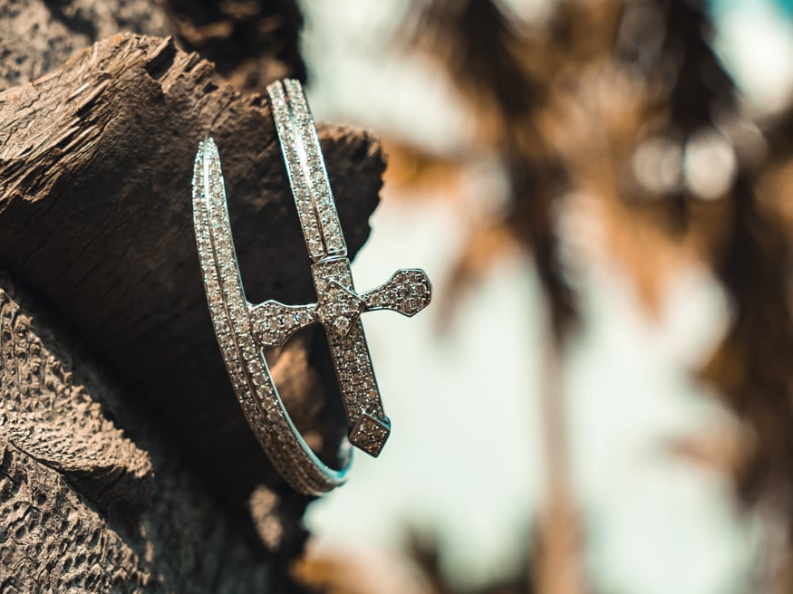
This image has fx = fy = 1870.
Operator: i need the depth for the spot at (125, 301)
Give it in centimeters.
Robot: 26.8 cm.
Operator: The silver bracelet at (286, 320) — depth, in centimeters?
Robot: 27.7 cm.
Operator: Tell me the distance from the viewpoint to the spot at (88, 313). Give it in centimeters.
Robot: 26.7 cm.
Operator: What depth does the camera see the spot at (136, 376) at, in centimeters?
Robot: 27.6 cm.
